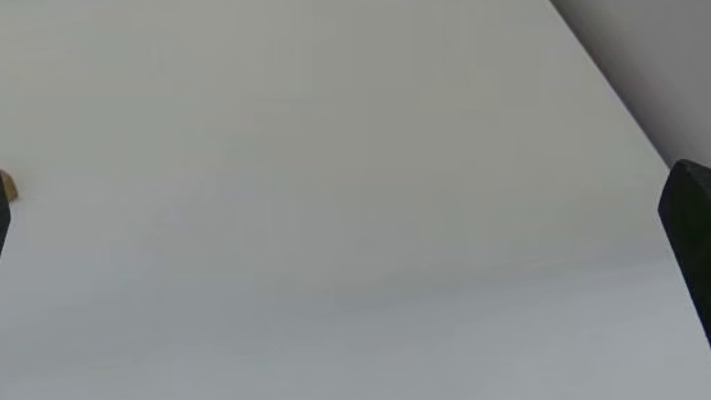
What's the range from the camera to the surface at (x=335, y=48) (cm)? 57.9
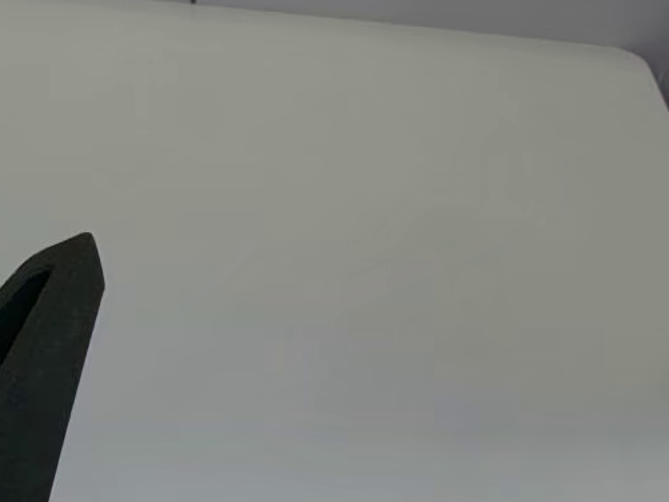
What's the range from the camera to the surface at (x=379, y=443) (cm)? 36.6
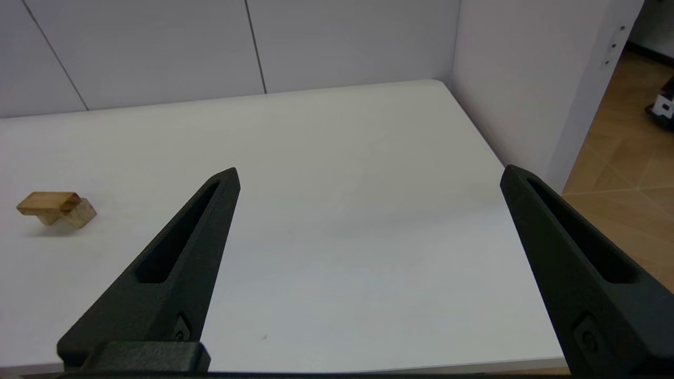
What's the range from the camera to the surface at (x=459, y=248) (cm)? 34.2
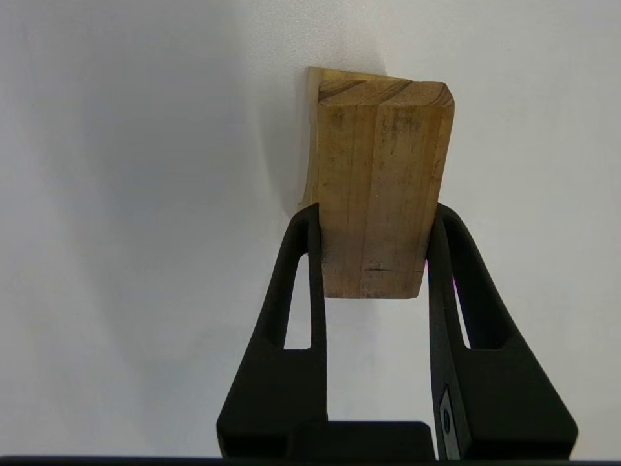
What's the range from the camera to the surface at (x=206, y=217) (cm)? 17.1
